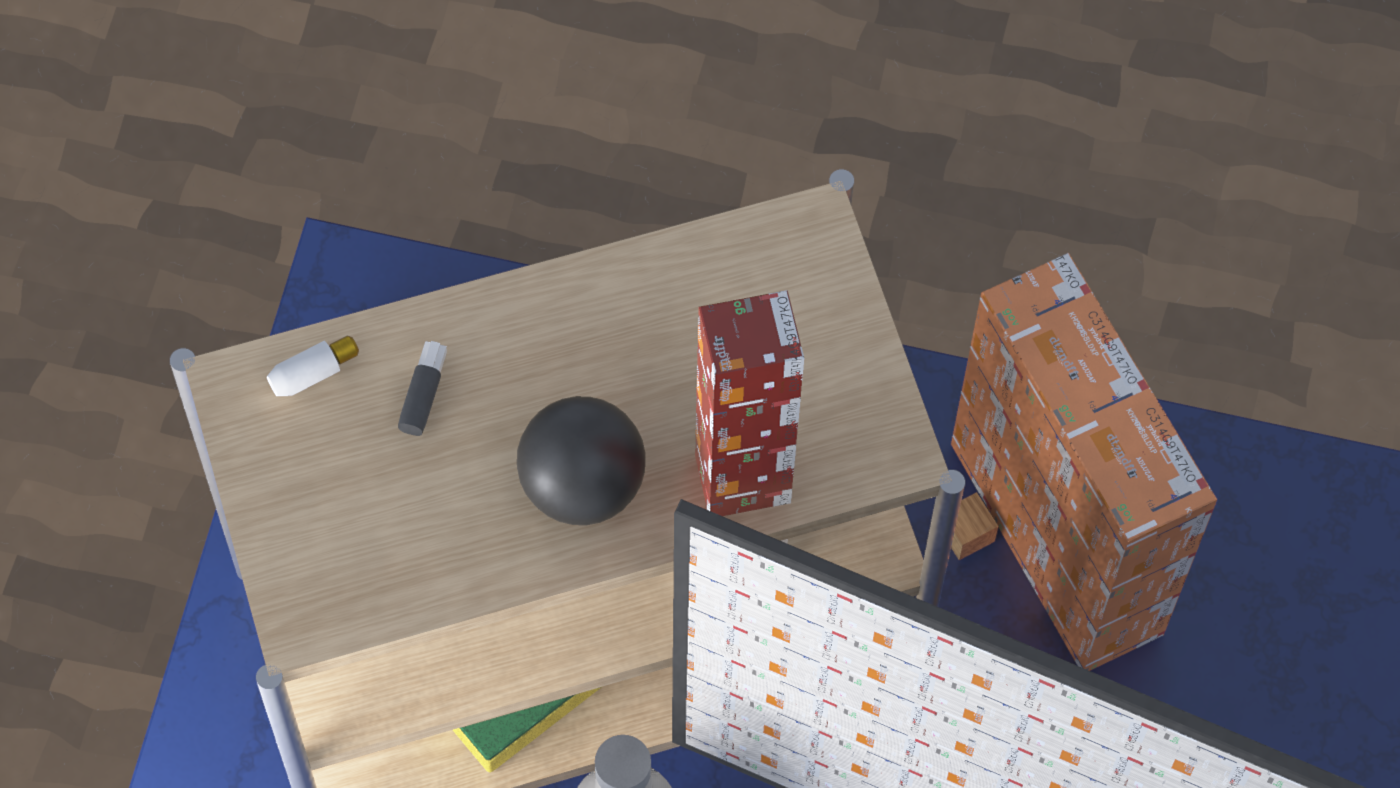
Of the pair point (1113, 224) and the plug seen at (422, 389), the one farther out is point (1113, 224).
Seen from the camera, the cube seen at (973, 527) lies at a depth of 2.1 m.
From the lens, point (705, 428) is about 1.7 m away.
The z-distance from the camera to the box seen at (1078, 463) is 1.9 m.
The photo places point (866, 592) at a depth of 1.6 m.
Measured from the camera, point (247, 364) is 1.8 m away.
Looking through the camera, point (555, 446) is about 1.7 m away.
